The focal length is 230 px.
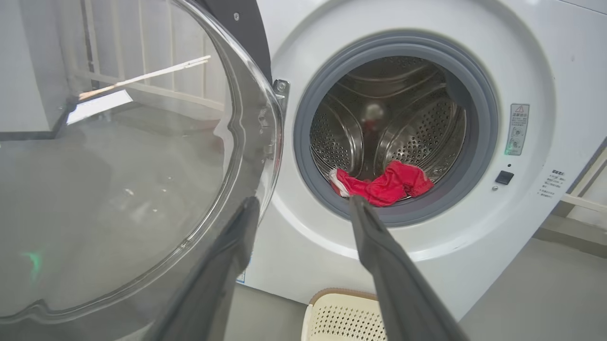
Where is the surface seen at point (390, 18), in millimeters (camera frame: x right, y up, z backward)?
(122, 203, -311)

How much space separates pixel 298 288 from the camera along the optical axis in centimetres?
54.5

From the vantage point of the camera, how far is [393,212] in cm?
44.3

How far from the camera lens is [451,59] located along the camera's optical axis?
0.32 m

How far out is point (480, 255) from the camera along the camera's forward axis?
414 millimetres

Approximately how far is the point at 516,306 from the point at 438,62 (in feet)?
2.78

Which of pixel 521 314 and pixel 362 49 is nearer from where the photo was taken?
pixel 362 49

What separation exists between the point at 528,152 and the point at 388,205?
9.44 inches

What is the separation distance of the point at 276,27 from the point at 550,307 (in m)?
1.15

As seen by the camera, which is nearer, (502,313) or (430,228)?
(430,228)

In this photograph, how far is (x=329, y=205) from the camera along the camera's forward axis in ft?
1.49

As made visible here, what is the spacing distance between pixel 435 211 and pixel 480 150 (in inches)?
5.08

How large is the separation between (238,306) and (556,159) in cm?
67.3

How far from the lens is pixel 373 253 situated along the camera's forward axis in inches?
3.05

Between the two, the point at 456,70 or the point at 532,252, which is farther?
the point at 532,252

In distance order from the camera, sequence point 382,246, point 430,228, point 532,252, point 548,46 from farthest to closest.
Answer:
1. point 532,252
2. point 430,228
3. point 548,46
4. point 382,246

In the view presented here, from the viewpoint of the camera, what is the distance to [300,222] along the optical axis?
0.48 meters

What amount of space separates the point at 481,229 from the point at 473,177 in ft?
0.33

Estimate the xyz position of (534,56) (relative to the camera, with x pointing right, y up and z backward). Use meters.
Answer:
(0.308, 0.147, -0.289)

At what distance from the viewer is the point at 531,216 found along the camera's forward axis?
367 millimetres

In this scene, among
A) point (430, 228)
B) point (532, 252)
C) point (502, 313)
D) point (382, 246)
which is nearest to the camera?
point (382, 246)

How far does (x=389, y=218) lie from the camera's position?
439 millimetres

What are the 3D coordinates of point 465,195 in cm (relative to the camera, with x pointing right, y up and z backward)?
(28.4, -5.1, -39.7)
